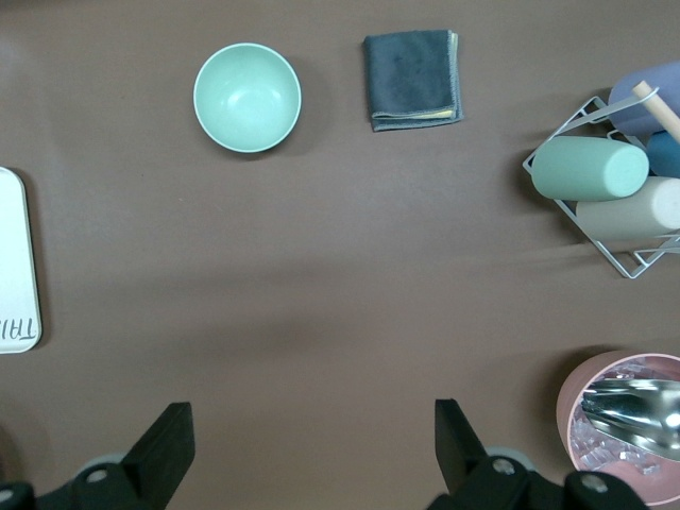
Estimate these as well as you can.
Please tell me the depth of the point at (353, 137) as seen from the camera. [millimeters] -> 571 millimeters
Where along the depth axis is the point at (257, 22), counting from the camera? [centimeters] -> 55.9 centimeters
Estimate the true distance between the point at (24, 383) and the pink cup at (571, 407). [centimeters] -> 76.6 centimeters
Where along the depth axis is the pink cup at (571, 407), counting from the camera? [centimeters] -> 51.4 centimeters
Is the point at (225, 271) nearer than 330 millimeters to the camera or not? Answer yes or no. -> No
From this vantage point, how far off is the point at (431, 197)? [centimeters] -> 57.7 centimeters
